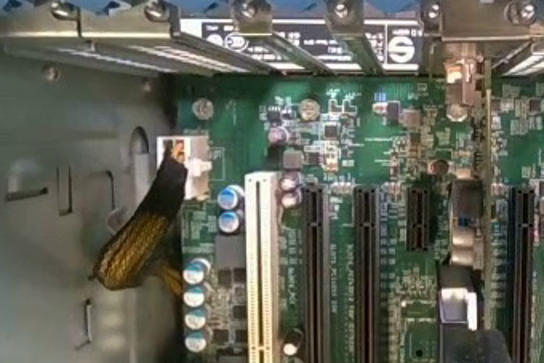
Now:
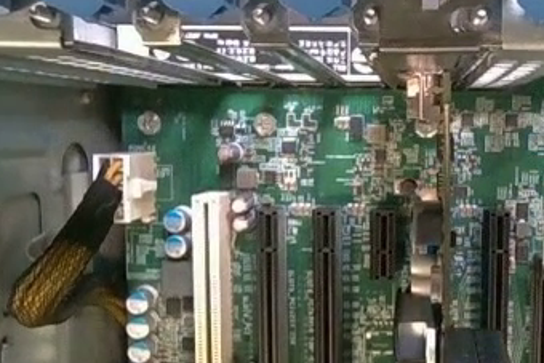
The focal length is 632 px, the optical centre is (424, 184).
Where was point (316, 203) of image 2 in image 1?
[355, 182]
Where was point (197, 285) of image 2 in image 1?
[250, 256]
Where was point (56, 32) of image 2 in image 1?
[166, 25]
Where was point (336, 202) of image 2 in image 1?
[374, 181]
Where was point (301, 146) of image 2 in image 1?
[342, 129]
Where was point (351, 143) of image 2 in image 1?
[388, 126]
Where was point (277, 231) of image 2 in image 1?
[322, 207]
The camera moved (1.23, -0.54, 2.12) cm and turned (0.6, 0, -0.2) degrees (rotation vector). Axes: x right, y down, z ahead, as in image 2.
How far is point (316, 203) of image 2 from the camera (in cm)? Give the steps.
Same point in image 1: (355, 182)
Lens distortion: small
With the camera's turn undone = (355, 182) rotated by (-0.6, 0, 0.2) degrees = (355, 188)
Disparity in x = 355 - 316 = 39 px
Pixels from centre = 355 - 424 = -69 px
Depth = (focal length * move right - pixels from centre * move ahead) / disparity = (632 * 1.23 - (-69) * 2.12) / 39 = (777.36 - (-146.28)) / 39 = 923.64 / 39 = 23.7 cm
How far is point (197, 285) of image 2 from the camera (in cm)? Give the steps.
Same point in image 1: (250, 256)
Lens distortion: small
With the camera's turn undone = (250, 256) rotated by (-0.6, 0, 0.2) degrees = (250, 262)
Disparity in x = 250 - 197 = 53 px
Pixels from centre = 250 - 424 = -174 px
Depth = (focal length * move right - pixels from centre * move ahead) / disparity = (632 * 1.23 - (-174) * 2.12) / 53 = (777.36 - (-368.88)) / 53 = 1146.24 / 53 = 21.6 cm
